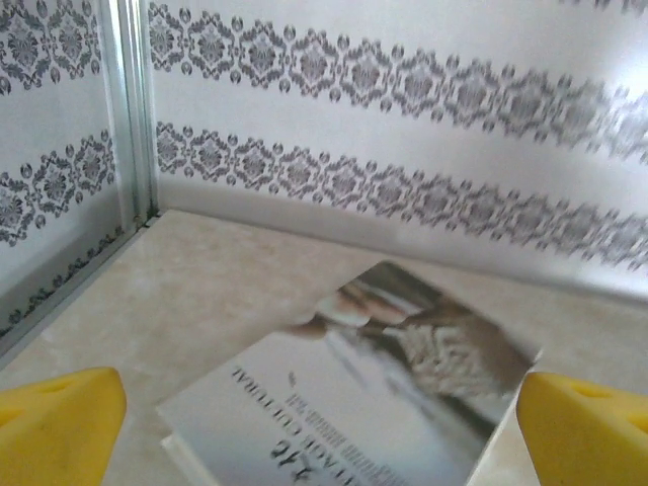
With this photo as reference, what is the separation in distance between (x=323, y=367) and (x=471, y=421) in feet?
0.364

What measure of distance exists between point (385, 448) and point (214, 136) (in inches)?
16.07

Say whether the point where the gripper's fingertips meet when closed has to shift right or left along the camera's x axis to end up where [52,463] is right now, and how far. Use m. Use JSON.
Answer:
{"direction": "left", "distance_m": 0.048}

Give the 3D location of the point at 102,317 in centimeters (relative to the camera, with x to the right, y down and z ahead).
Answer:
(-19.6, 6.5, 36.2)

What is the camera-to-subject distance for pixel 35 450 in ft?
0.218

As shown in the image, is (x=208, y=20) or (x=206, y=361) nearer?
(x=206, y=361)

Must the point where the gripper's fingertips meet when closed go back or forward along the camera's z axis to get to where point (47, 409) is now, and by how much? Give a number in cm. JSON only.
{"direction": "back", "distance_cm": 2.4}

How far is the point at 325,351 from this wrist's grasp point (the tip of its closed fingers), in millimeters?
223

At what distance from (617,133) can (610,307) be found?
21.3 centimetres

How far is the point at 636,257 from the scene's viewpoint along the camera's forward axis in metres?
0.499

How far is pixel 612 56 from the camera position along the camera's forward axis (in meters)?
0.395

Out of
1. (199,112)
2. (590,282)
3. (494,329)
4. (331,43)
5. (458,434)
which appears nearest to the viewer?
(458,434)

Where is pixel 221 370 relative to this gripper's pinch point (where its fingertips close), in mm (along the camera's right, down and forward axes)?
(-69, 54, 190)

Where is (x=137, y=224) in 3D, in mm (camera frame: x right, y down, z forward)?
(-245, -30, 539)

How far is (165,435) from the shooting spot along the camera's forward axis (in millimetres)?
278

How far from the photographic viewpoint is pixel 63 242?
43.7 centimetres

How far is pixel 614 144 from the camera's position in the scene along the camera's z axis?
437 millimetres

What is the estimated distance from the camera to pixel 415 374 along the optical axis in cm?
30.7

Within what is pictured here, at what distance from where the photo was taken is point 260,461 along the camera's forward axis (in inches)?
9.22

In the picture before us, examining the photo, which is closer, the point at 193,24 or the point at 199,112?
the point at 193,24

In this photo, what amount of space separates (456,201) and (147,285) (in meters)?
0.373

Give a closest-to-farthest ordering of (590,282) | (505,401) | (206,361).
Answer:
(505,401), (206,361), (590,282)

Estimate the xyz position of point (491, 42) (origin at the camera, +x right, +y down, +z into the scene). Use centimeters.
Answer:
(17.9, -21.0, 40.5)

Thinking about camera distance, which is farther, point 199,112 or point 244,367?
point 199,112

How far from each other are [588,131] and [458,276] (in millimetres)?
216

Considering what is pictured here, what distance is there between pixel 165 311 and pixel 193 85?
27.4cm

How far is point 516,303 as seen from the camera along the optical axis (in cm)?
47.1
